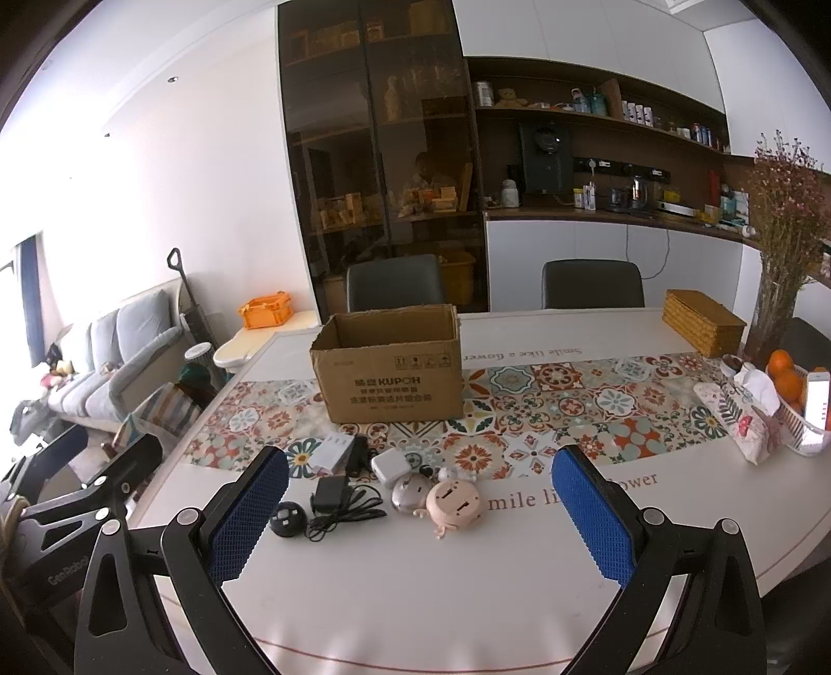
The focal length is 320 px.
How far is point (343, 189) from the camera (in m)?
1.31
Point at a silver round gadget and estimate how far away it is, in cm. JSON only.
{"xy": [411, 494], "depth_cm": 37.7}
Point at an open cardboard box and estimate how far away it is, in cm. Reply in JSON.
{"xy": [390, 377], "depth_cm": 48.7}
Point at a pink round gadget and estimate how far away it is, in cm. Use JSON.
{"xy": [456, 507], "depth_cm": 34.5}
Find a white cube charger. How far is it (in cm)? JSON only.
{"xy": [390, 465], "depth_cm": 41.7}
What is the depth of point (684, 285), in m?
1.13
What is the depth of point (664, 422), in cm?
43.2
